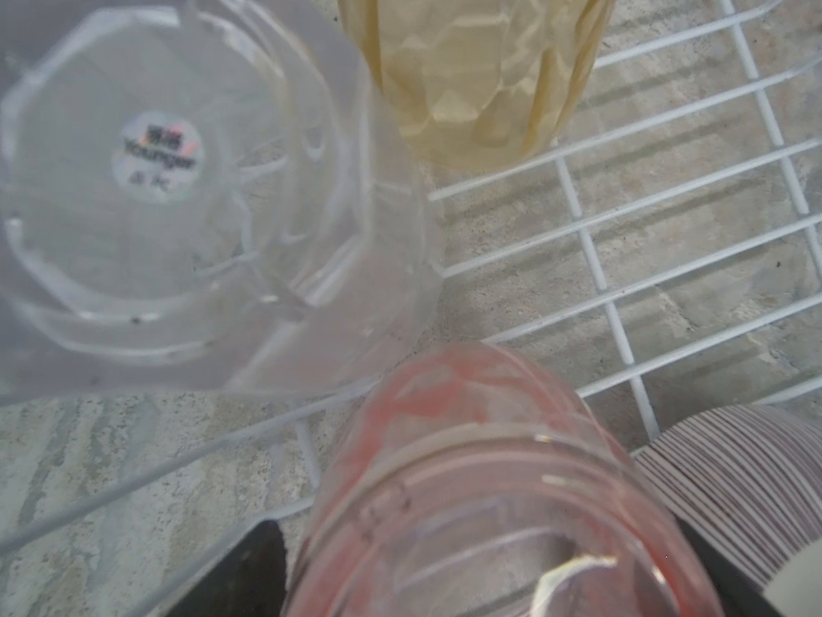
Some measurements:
Can you say whether moving the gripper left would take it toward the dish rack at 819,217?
A) Yes
B) No
B
Should the gripper go down or up in the frame to widen its gap from the dish rack at 819,217?
A) down
B) up
A
